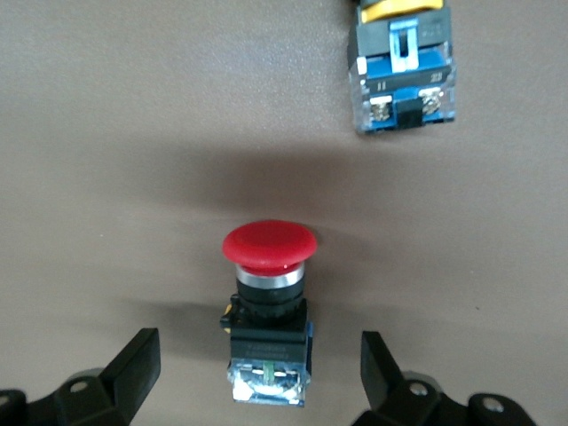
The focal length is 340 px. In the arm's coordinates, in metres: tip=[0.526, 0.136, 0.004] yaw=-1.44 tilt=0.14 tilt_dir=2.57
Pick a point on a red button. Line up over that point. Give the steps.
Red button: pixel (266, 296)
Where the gripper would land: (263, 339)
Offset right in the picture ~ 0.005 m
Offset up in the picture ~ 0.033 m
Picture right, in the arm's axes = (cos(yaw), sin(yaw)) = (cos(-1.44), sin(-1.44)) = (0.130, -0.991)
Picture up, in the arm's axes = (-sin(yaw), cos(yaw)) = (0.991, 0.130)
Move = offset right * picture right + offset up * picture up = 0.005 * (0.130, -0.991) + 0.033 * (0.991, 0.130) = (0.033, -0.001) m
Target = tip + move = (0.526, 0.136) + (0.033, -0.001) = (0.559, 0.135) m
Length of the move = sqrt(0.033**2 + (-0.001)**2) = 0.033 m
Lined up before moving (within 0.02 m)? 0.033 >= 0.02, so no
